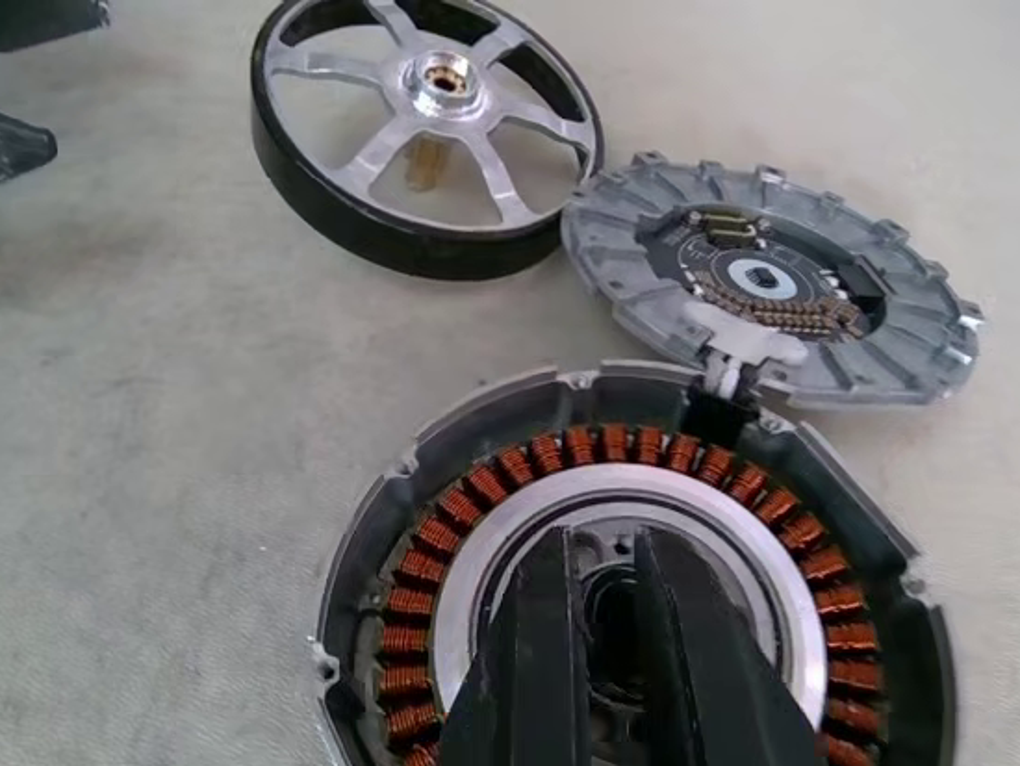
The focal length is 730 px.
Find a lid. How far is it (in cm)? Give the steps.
Location: (731, 269)
Opposite edges: (569, 204), (968, 373)
Span in pixels = √((968 − 569)² + (373 − 204)²) = 433 px
Physical span ≈ 8.9 cm
Distance from the camera = focal length × physical span / span in pixels = 730 × 8.9 / 433 = 15.0 cm
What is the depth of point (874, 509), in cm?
11.5
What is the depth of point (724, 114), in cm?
21.9
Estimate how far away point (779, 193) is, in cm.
18.3
